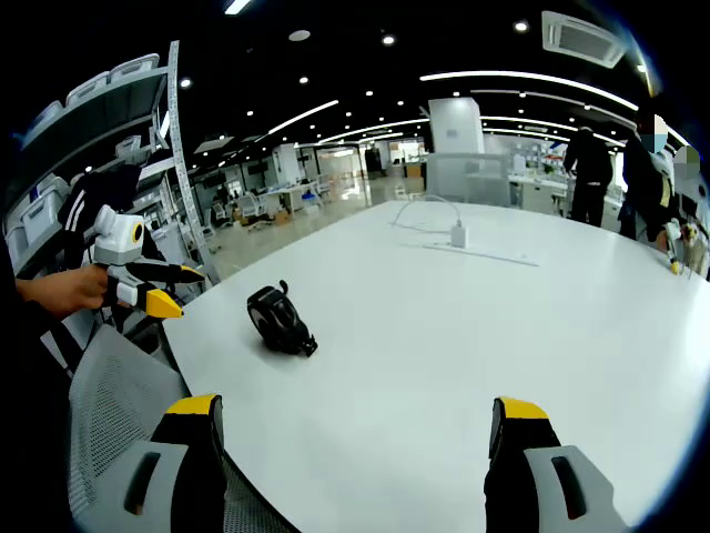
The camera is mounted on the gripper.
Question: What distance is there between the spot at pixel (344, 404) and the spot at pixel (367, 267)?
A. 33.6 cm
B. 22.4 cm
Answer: A

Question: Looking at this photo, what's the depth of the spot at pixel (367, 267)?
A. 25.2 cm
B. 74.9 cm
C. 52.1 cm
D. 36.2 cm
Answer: C

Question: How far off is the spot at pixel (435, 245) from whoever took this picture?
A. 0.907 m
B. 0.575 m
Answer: B

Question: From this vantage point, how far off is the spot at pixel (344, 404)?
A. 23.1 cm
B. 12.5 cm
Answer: A

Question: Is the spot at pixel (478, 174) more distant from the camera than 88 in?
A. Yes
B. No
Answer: B

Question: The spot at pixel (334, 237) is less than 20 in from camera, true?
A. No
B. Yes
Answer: A

